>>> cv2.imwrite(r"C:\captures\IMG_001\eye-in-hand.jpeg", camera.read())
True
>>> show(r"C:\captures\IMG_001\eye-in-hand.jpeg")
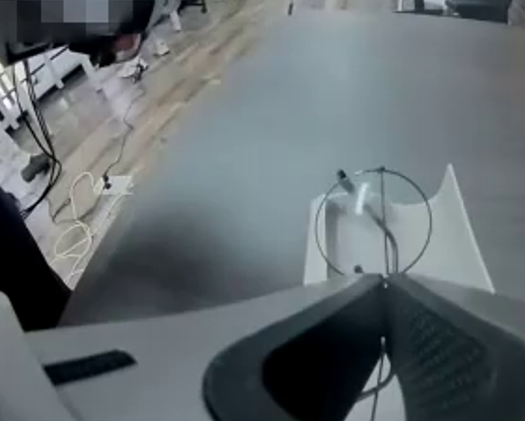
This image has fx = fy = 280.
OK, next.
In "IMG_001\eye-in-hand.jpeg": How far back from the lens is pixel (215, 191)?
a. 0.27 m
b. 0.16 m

a

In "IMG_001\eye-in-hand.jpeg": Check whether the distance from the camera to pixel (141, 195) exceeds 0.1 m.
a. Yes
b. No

a

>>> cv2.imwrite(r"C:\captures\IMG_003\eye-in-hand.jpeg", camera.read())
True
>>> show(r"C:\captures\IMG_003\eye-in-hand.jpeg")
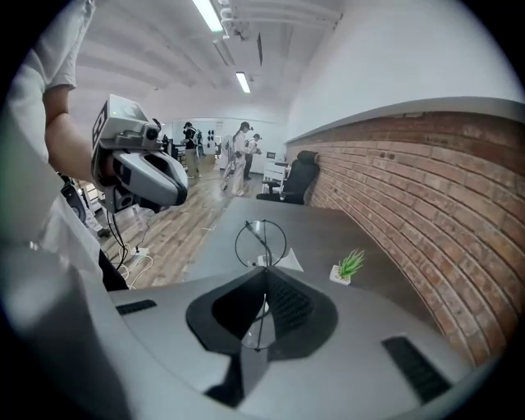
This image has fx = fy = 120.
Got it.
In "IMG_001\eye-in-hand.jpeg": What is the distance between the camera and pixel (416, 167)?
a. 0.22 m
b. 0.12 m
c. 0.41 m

a

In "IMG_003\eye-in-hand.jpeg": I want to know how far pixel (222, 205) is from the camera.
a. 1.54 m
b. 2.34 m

b

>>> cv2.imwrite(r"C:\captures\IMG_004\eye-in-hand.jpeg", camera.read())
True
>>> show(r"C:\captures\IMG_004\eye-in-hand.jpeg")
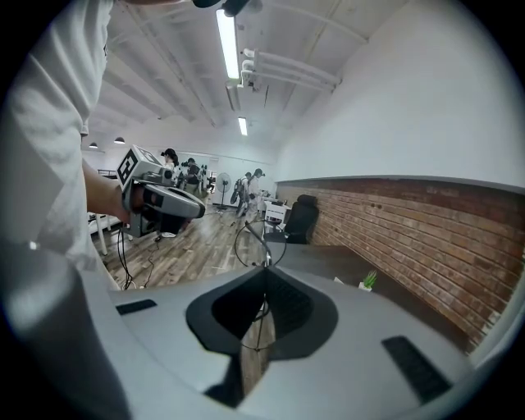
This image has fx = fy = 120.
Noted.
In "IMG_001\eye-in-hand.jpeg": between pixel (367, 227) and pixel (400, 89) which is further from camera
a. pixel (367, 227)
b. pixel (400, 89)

b

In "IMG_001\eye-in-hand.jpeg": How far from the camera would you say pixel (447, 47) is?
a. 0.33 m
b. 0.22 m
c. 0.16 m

a

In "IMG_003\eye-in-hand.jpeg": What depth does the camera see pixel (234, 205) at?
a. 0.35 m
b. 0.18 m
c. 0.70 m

c

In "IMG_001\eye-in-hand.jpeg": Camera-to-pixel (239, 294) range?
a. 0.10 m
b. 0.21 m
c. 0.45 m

b

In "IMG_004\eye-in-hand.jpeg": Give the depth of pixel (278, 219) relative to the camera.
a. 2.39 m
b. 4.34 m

a

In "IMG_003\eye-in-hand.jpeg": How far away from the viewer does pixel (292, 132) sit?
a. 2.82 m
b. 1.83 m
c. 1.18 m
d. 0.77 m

a

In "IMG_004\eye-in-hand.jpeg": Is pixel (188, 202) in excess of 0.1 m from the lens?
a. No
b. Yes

b

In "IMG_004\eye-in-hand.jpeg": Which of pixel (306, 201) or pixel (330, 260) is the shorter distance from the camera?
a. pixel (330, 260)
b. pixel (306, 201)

a

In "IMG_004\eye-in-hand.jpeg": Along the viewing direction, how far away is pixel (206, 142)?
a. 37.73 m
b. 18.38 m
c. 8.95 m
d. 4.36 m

d

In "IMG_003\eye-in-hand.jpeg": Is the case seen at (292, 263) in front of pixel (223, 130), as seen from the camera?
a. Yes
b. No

a

